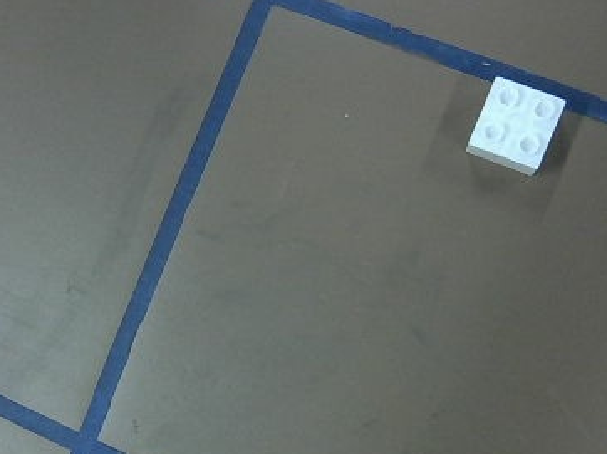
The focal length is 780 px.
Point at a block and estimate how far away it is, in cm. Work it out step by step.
Pixel: (515, 128)
Edge pixels: (500, 163), (530, 87)
Size in the image = sqrt((530 - 500)**2 + (163 - 87)**2) = 82 px
Real size ~ 3.5 cm
Depth = focal length * real size / size in the image = 780 * 3.5 / 82 = 33.3 cm
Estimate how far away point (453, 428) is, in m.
0.359
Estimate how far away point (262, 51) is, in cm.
37.5
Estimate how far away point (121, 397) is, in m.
0.385
